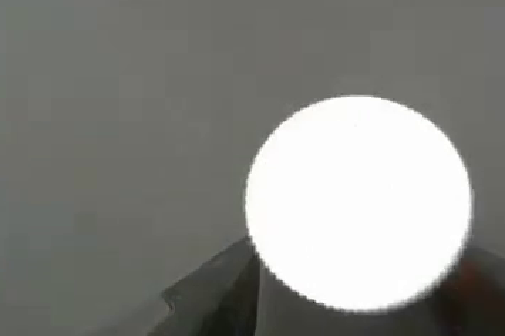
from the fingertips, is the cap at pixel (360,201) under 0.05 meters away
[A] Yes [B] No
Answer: [A]
